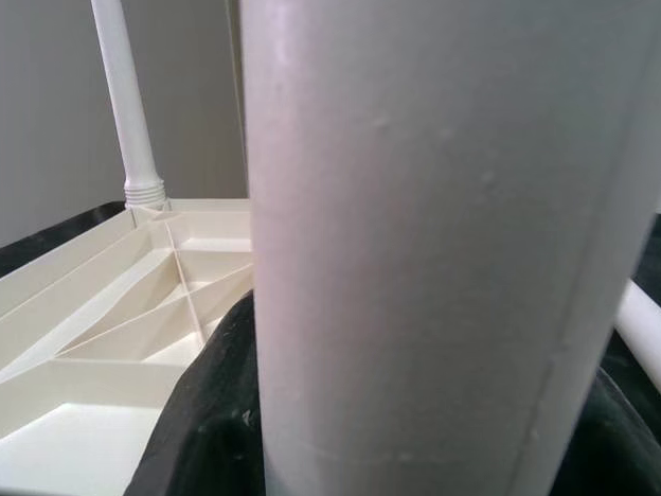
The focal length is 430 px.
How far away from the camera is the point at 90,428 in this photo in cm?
22.8

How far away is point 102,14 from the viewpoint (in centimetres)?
44.9

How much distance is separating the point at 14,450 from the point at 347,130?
0.845ft

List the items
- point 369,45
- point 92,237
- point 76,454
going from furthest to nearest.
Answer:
point 92,237 > point 76,454 > point 369,45

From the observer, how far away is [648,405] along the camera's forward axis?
248mm

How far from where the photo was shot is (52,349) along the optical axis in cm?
28.6

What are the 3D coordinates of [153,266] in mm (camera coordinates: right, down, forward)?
(-169, 17, 407)

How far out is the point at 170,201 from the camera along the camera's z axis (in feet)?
1.727

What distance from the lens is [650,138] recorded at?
4.7cm

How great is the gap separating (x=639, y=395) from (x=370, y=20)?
0.301m

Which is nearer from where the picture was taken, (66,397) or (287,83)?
(287,83)

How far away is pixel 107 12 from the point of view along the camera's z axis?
17.69 inches

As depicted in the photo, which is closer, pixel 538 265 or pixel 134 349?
pixel 538 265

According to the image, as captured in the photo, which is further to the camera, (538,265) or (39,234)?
(39,234)

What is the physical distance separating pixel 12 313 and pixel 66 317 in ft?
0.111

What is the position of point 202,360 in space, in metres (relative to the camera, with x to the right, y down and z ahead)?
(-0.019, 0.017, 0.065)

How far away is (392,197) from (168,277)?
37.3 cm

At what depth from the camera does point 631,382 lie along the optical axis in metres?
0.266

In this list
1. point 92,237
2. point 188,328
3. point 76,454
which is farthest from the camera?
point 92,237

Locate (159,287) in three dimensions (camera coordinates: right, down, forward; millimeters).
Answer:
(-148, 34, 372)

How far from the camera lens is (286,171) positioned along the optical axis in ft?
0.168

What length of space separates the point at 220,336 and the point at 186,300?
28.3cm

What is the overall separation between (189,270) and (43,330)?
119mm
